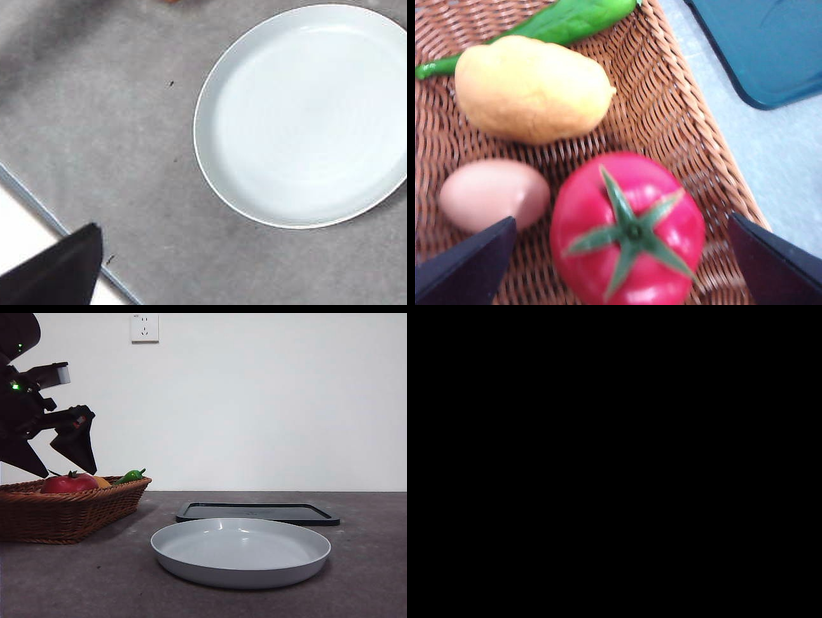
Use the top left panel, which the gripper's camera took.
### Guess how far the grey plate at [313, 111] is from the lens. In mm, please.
385 mm.

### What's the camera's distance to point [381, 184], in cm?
33.6 cm.

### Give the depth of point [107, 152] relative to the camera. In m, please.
0.464 m.

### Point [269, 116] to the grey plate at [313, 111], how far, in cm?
3.6 cm.

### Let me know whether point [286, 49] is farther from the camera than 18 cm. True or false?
True.

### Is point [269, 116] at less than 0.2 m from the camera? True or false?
False.

